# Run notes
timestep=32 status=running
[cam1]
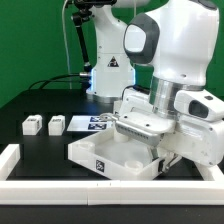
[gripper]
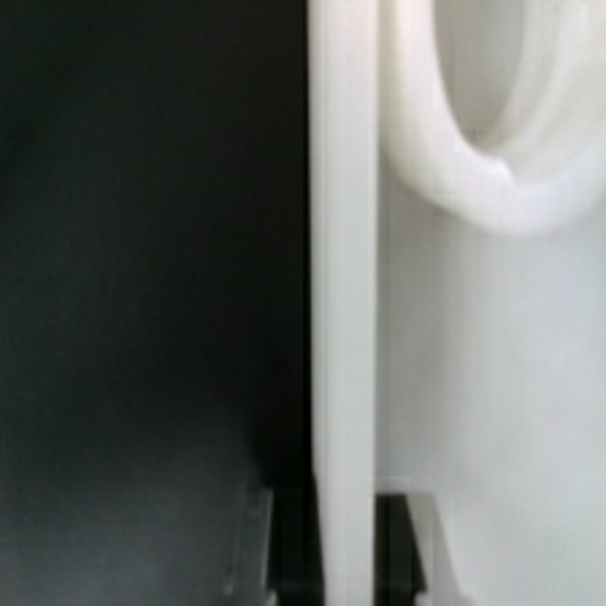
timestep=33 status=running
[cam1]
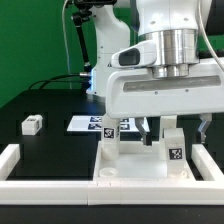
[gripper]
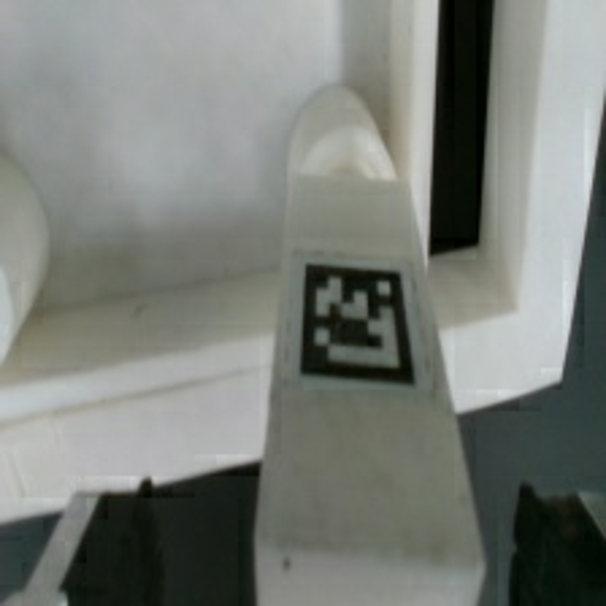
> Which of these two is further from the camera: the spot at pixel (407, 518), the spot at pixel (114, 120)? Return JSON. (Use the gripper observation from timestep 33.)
{"value": "spot at pixel (114, 120)"}
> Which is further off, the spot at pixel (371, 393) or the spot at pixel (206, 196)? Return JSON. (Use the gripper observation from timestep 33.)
{"value": "spot at pixel (206, 196)"}
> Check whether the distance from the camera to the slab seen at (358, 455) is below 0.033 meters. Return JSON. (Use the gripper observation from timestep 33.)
{"value": false}
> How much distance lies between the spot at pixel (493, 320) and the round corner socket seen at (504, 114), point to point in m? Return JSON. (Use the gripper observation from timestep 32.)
{"value_m": 0.027}
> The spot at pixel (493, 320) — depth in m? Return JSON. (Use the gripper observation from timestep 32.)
{"value_m": 0.104}
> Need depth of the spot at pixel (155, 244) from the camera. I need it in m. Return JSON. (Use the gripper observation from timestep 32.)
{"value_m": 0.081}
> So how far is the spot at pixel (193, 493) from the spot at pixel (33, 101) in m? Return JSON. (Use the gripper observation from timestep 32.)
{"value_m": 0.051}
